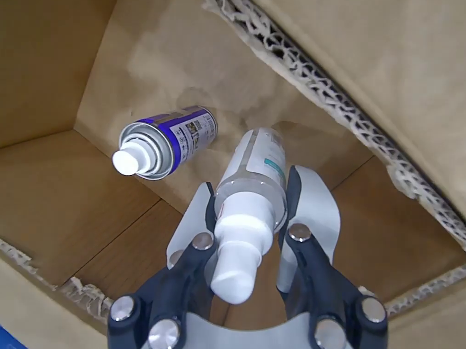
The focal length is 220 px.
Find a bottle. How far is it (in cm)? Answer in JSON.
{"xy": [155, 144], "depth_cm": 15.6}
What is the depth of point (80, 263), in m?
0.190
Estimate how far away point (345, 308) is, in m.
0.071
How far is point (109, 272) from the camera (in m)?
0.201
